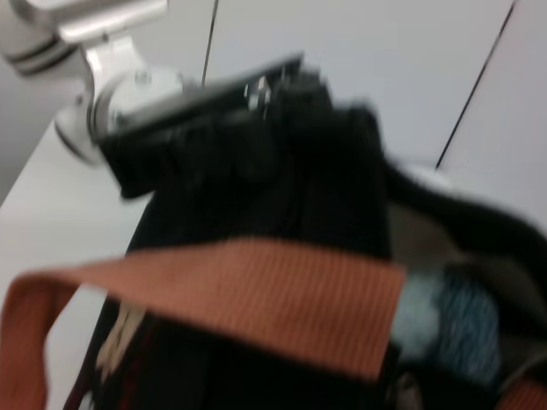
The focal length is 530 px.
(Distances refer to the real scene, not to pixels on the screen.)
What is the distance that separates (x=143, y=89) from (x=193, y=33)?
477 millimetres

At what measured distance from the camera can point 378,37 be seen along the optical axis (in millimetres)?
733

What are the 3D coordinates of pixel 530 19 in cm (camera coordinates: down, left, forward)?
(-24.1, -33.4, 69.6)

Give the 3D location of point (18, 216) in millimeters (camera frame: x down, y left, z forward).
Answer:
(11, 254, 539)

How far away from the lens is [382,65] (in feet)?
2.481

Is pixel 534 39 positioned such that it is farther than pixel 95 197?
Yes

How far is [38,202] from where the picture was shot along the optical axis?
0.564 meters

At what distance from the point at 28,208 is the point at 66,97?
0.832 ft

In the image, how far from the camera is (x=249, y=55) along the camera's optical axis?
734 mm

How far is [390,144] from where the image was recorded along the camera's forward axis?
2.739 ft

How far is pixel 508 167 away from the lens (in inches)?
27.78

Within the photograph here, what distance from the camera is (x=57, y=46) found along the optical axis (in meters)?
0.300

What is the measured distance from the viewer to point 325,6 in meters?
0.704

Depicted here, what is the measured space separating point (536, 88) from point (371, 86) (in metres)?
0.215

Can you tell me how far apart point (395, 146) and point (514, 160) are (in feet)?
0.620

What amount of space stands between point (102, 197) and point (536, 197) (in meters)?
0.509

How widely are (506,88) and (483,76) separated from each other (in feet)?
0.183

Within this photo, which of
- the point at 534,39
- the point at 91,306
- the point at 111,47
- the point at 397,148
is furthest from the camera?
the point at 397,148

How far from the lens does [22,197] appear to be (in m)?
0.565

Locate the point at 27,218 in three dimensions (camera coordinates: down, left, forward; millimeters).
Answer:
(13, 245, 539)

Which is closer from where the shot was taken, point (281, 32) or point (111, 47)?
point (111, 47)

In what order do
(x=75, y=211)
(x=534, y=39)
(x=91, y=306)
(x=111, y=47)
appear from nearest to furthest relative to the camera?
(x=111, y=47) → (x=91, y=306) → (x=75, y=211) → (x=534, y=39)

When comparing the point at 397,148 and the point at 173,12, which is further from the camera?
the point at 397,148
